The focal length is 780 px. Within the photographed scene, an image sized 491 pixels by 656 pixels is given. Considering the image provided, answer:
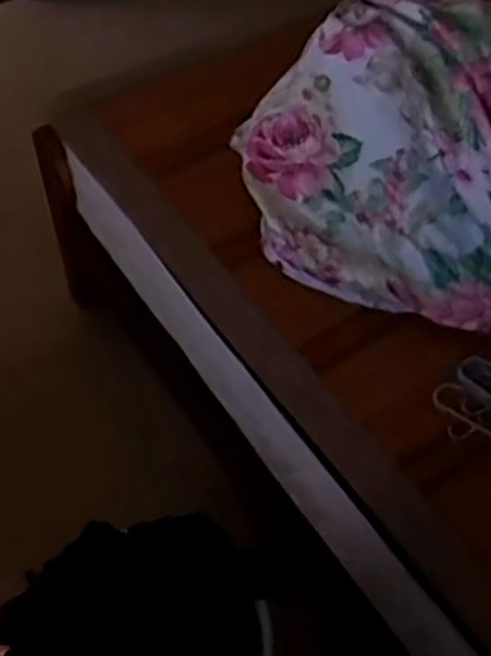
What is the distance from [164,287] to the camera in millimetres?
1097

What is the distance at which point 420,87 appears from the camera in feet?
3.472

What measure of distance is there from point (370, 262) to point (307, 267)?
82 millimetres

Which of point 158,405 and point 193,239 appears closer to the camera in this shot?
point 193,239

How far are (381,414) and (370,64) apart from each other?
47.5 centimetres

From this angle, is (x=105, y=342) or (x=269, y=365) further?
(x=105, y=342)

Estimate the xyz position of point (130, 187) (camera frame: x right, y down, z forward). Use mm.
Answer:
(-157, -190, 1076)

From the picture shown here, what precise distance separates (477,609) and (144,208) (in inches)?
25.50

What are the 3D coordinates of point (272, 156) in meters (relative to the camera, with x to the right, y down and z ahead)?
(0.039, -0.235, 1.090)

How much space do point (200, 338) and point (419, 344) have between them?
29.4 cm

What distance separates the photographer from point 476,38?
3.560ft

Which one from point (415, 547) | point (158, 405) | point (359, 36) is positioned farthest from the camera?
point (158, 405)

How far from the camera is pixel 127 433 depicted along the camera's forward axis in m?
1.628

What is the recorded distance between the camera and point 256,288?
1.048 meters

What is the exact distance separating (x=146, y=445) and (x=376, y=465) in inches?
29.35

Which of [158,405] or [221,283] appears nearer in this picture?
[221,283]

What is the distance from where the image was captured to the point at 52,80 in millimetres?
2308

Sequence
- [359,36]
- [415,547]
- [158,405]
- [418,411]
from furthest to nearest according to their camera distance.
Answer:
[158,405] > [359,36] > [418,411] > [415,547]

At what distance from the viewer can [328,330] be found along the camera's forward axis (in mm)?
995

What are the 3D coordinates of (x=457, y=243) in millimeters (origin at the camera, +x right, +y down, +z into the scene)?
(290, -113, 1069)

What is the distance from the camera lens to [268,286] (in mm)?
1045

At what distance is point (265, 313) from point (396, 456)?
254 mm

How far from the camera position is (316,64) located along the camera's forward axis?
3.559ft
